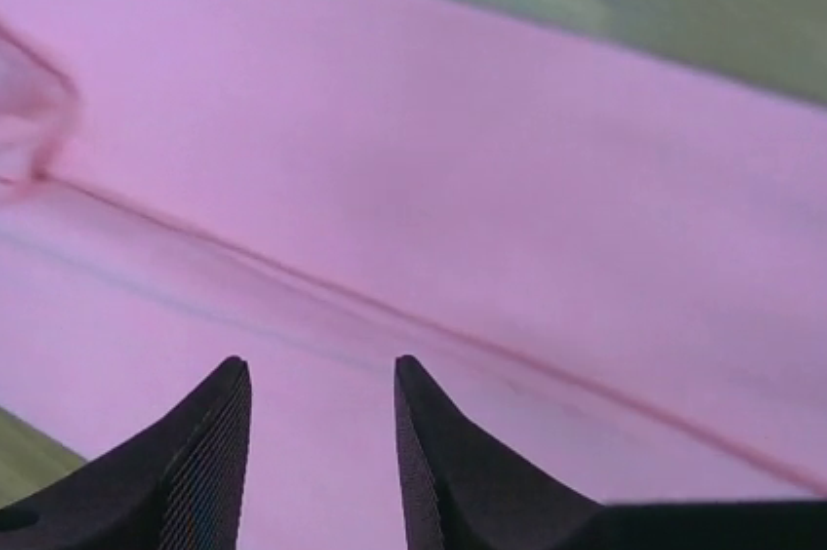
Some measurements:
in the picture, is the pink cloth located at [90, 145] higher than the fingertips Yes.
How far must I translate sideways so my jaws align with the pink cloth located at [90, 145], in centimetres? Left by 8.5 cm.
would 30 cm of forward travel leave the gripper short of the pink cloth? No.
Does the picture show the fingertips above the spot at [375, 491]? Yes.
